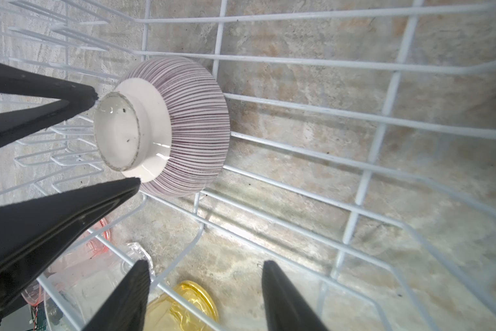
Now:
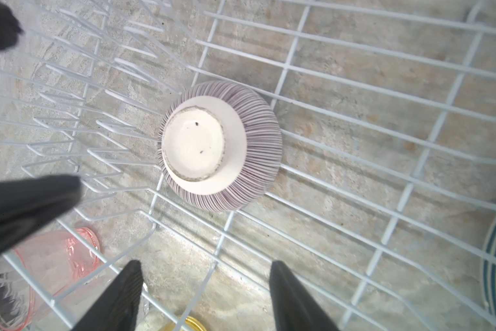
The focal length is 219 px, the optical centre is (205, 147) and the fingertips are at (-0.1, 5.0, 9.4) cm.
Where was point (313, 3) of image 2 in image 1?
out of view
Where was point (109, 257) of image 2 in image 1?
[117, 235]
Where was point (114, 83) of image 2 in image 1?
[90, 66]
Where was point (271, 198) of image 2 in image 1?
[246, 142]
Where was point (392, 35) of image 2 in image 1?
out of view
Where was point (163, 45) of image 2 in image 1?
[121, 12]
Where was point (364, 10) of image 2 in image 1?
out of view
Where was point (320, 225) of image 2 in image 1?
[303, 159]
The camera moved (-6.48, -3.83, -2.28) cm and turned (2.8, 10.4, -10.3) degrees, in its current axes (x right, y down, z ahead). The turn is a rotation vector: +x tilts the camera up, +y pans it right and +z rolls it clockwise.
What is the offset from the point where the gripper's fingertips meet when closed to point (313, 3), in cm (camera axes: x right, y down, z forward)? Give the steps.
In image 1: out of view, so can't triangulate
Estimated depth ≈ 18.5 cm
Right of the camera ≈ 9.2 cm
Down from the camera ≈ -11.5 cm
Offset = (right, down, depth) − fingertips = (9.2, -11.5, 18.5) − (-0.1, 5.0, 9.4) = (9.3, -16.5, 9.1) cm
Would closing now pinch that exact spot? no
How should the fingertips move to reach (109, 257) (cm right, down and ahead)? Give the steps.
In image 1: (117, 235)
Lens distortion: small
Without the rotation = (117, 235) rotated by (-2.8, -10.4, 10.3) degrees = (46, 234)
Shift in x = 46 − 109 = -63 px
Pixels from centre = 46 − 205 = -159 px
Depth = (focal length × move right − pixels from centre × move ahead) ÷ shift = (219 × (-6.48) − (-159) × (-2.28)) ÷ (-63) = (-1419.12 − 362.52) ÷ (-63) = -1781.64 ÷ (-63) = 28.3 cm
Right of the camera ≈ -12.3 cm
Down from the camera ≈ 13.3 cm
Offset = (right, down, depth) − fingertips = (-12.3, 13.3, 28.3) − (-0.1, 5.0, 9.4) = (-12.2, 8.3, 18.9) cm
Would closing now pinch that exact spot? no
